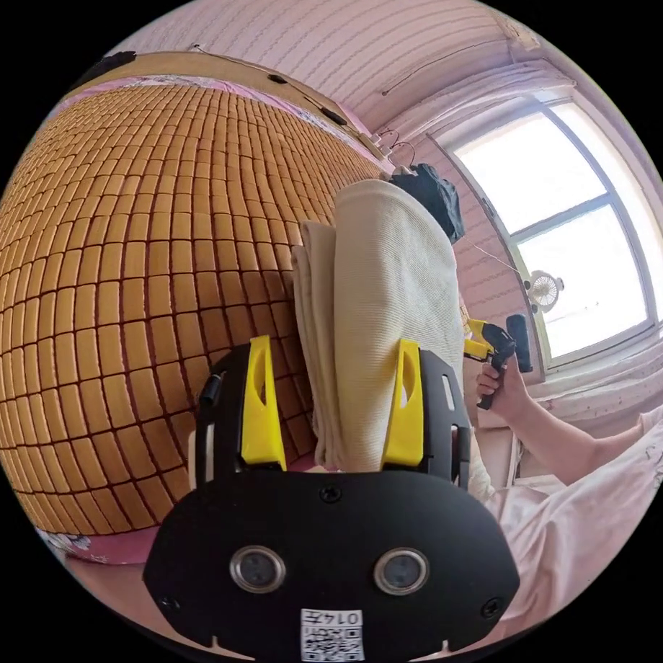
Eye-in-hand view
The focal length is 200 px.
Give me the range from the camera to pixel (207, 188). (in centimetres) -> 20.2 centimetres
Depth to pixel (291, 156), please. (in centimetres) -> 34.0 centimetres
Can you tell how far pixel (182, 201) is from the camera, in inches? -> 6.9 inches
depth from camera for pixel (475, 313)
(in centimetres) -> 132.8 centimetres
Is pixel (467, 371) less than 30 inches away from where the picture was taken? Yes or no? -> no
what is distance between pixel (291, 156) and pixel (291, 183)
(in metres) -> 0.118 metres
